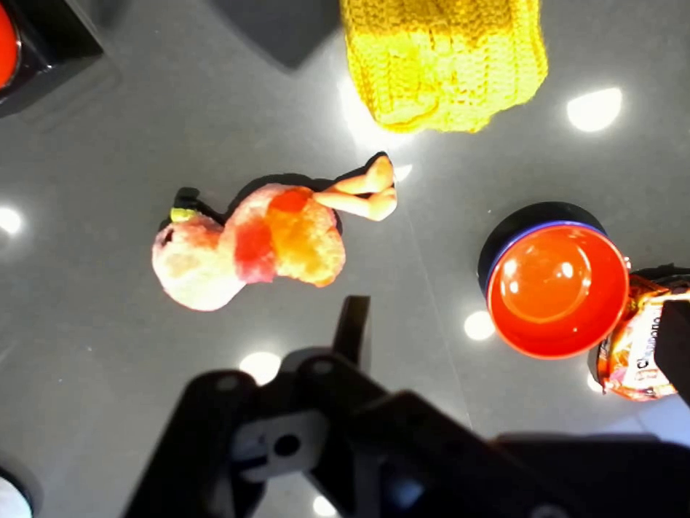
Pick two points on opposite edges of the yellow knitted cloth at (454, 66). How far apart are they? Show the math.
Actual size ≈ 16.8 cm
Edges: (349, 66), (547, 66)
Size in pixels = 547 − 349 = 198 px
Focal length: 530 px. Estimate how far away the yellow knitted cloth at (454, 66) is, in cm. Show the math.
Distance = focal length × actual size / size in pixels = 530 × 16.8 / 198 = 45.0 cm
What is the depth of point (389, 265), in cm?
54.4
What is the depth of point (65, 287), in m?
0.521
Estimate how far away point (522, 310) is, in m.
0.559
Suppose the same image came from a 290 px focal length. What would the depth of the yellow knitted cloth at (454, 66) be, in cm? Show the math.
Distance = focal length × actual size / size in pixels = 290 × 16.8 / 198 = 24.6 cm
